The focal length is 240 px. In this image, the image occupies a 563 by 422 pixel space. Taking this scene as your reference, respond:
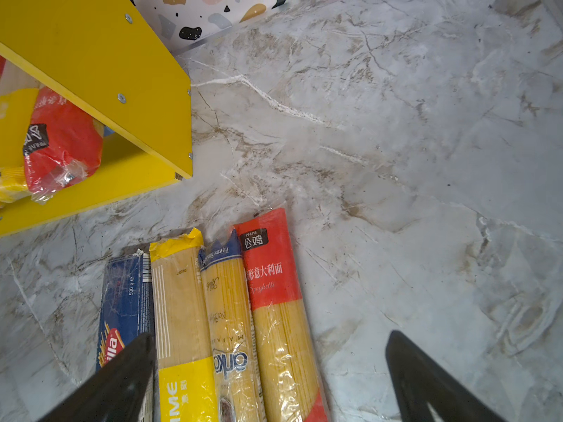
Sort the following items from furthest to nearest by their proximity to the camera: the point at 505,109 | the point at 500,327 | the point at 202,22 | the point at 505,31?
1. the point at 202,22
2. the point at 505,31
3. the point at 505,109
4. the point at 500,327

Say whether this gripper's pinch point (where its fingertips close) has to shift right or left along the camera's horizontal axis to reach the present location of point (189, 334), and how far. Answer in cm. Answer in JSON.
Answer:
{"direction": "left", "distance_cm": 11.0}

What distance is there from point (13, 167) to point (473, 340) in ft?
1.63

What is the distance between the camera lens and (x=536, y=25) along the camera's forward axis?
0.30 meters

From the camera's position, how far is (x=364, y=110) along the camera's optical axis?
1.102ft

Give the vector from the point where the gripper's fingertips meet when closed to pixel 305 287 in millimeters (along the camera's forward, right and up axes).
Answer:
(201, 35, -39)

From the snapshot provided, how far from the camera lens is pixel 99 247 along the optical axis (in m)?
0.40

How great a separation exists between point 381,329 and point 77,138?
1.192 feet

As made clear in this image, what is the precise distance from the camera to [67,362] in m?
0.36

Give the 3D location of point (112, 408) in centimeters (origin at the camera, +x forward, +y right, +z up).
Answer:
(7.1, -5.2, -5.7)

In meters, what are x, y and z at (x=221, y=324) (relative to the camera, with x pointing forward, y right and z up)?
(0.265, -0.068, -0.119)

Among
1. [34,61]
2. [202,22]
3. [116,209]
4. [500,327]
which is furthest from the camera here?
[202,22]

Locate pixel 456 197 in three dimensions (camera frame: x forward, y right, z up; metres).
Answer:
(0.278, 0.198, 0.015)

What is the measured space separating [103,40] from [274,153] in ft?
0.78

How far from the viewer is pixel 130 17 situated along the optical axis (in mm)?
313

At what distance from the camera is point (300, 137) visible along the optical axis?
35.2 centimetres

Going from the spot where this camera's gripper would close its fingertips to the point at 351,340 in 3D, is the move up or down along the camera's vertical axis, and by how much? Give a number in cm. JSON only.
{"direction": "down", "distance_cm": 8.5}

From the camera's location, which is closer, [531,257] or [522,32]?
[531,257]

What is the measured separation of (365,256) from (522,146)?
0.670ft

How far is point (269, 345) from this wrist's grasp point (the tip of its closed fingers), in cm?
18.5

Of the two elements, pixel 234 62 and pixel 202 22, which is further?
pixel 202 22

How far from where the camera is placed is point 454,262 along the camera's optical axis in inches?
10.34

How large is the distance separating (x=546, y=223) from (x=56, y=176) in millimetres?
501

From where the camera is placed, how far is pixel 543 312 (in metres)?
0.23

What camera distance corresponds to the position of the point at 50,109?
0.716 ft

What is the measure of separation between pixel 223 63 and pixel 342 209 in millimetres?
343

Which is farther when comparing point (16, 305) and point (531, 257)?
point (16, 305)
